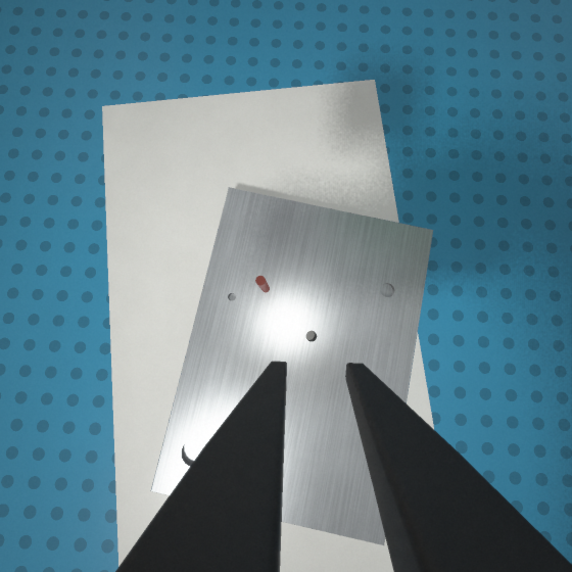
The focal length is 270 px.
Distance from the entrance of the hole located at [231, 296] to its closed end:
0.005 m
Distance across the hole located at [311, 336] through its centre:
0.007 m
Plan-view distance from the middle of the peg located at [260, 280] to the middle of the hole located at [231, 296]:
0.024 m
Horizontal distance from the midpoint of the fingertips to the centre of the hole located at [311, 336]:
0.010 m
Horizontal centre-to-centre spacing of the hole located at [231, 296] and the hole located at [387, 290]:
0.106 m
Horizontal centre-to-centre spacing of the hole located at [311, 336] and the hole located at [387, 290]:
0.061 m
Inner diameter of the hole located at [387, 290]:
0.010 m
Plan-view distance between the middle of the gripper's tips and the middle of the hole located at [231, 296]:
0.059 m
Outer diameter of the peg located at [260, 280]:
0.005 m
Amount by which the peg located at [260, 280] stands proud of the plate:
0.040 m
